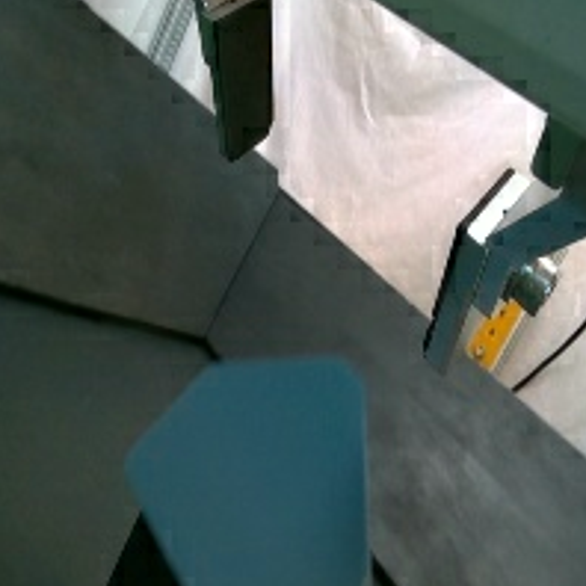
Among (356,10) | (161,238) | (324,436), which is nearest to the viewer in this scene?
(324,436)

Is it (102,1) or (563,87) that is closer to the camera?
(563,87)

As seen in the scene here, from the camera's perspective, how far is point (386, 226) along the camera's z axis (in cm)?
66.5

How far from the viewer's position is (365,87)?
750mm

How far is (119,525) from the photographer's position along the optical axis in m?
0.240

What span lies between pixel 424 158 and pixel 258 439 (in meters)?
0.608

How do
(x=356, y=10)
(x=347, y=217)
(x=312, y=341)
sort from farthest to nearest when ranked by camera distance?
(x=356, y=10), (x=347, y=217), (x=312, y=341)

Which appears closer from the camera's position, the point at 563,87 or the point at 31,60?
the point at 563,87

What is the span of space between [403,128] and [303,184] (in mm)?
173

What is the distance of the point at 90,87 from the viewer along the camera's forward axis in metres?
0.409

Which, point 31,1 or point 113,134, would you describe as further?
point 113,134

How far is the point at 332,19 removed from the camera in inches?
31.45

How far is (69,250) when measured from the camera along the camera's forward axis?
0.375 m

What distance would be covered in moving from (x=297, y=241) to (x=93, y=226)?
25.0 cm

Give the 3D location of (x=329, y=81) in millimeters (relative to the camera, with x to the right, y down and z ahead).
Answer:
(63, -265, 785)

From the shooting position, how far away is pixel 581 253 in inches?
21.08

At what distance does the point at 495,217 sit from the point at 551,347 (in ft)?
1.638

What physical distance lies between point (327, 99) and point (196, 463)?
721mm

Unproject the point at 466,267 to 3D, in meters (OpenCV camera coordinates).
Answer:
(0.042, -0.005, 0.111)

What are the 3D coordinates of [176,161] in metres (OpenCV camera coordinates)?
(-0.120, -0.102, 0.485)

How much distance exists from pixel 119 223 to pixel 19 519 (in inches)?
9.67

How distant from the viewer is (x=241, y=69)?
14.6cm

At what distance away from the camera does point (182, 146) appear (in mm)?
495
